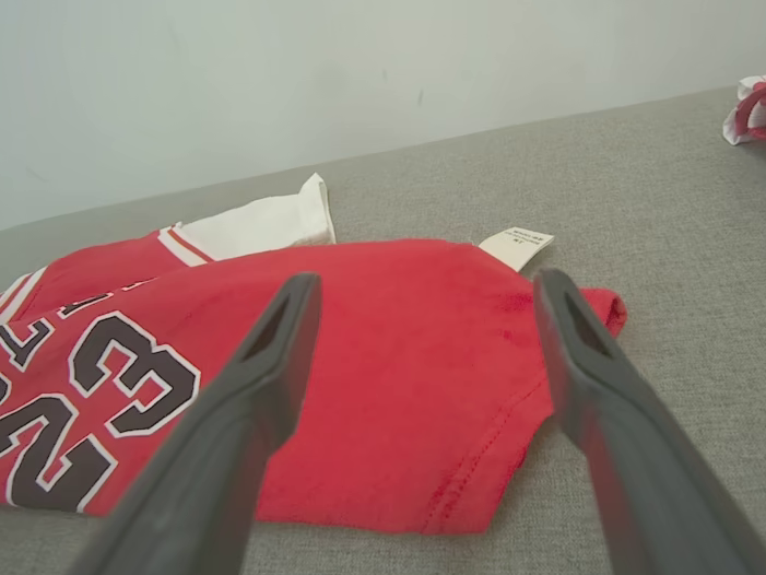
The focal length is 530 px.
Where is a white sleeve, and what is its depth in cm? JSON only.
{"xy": [283, 222], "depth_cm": 37.7}
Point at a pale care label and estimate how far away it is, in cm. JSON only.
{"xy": [516, 244], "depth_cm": 27.9}
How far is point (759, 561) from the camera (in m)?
0.06
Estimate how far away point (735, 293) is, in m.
0.23
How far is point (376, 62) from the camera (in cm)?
60.3
